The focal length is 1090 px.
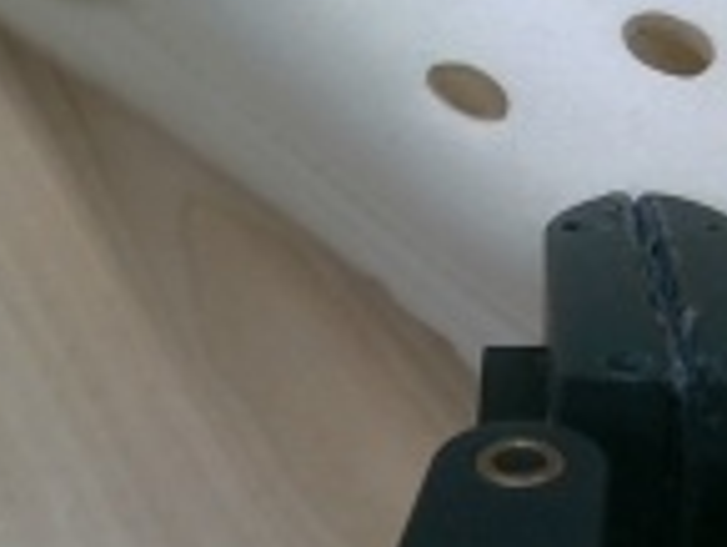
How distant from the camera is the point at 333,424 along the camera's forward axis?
17.6 centimetres

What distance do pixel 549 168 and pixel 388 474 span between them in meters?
0.07

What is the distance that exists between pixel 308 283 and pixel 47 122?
0.229 feet

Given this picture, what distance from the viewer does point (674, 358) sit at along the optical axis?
80 millimetres

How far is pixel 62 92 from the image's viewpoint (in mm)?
225

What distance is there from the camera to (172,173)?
20.7 cm

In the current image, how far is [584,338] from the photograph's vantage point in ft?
0.27

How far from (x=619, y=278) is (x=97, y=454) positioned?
0.399 feet

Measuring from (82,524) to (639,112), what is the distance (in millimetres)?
118

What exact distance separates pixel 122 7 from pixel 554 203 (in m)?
0.09

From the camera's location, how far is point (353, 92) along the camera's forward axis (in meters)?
0.13

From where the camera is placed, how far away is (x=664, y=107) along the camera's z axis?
0.11m

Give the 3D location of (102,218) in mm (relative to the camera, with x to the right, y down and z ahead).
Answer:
(-46, -10, 209)

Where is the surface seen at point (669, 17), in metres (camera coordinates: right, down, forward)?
(0.035, -0.029, 0.120)

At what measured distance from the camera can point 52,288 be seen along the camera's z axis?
20.7 cm

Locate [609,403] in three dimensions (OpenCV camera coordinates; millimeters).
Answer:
(18, 10, 79)

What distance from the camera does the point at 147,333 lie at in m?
0.20

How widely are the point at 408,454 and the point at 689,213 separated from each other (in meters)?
0.08
